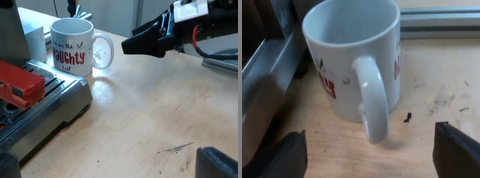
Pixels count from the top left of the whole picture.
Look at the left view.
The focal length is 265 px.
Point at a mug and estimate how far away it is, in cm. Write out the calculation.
Position in the image: (72, 46)
Opposite edges: (62, 18), (92, 69)
Size in pixels = √((92 - 62)² + (69 - 18)²) = 59 px
True size ≈ 11.6 cm
Distance = focal length × true size / size in pixels = 265 × 11.6 / 59 = 52.1 cm
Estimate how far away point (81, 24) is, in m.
0.54
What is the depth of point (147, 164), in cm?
36.7
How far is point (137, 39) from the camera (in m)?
0.43
